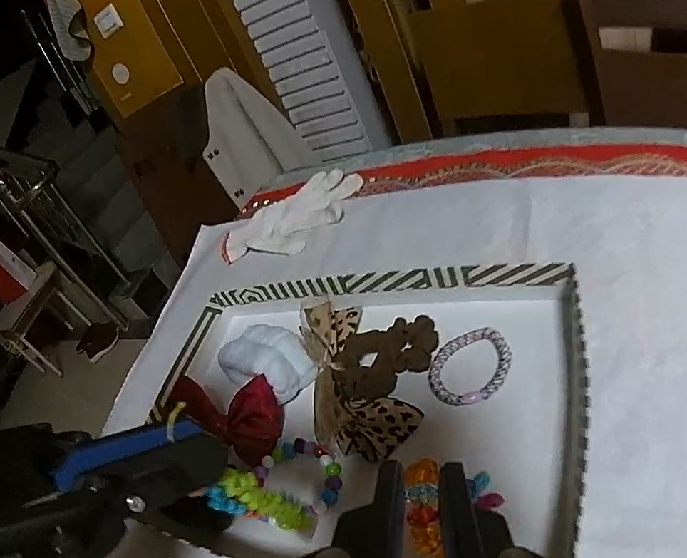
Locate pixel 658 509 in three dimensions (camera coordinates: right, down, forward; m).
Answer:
(0.166, 0.117, 0.163)

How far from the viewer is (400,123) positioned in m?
1.06

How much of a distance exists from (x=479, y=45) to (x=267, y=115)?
0.49 m

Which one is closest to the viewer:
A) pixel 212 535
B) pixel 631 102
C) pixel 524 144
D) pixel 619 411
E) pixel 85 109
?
pixel 619 411

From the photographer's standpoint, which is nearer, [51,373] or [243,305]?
[243,305]

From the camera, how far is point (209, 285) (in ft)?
1.70

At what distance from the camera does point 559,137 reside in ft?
1.53

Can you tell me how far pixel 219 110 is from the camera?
3.151ft

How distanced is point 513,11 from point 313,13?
45.3 cm

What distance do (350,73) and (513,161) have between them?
748mm

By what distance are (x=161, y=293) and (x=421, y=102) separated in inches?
70.25

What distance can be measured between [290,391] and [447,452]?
0.415ft

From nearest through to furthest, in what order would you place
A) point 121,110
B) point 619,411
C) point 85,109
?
point 619,411, point 121,110, point 85,109

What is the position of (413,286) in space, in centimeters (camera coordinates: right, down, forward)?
(5.3, 0.6, 33.2)

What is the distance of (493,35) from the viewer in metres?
0.77

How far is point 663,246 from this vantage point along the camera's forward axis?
290 mm

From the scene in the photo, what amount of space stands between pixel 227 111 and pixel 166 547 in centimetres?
92.1

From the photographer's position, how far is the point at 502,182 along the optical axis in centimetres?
43.2

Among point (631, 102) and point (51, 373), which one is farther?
point (51, 373)

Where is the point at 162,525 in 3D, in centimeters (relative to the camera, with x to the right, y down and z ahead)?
(-13.6, 16.5, 25.6)

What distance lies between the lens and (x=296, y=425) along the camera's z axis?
306 millimetres

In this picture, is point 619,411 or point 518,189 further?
point 518,189

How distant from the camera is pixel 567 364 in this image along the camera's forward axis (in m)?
0.25
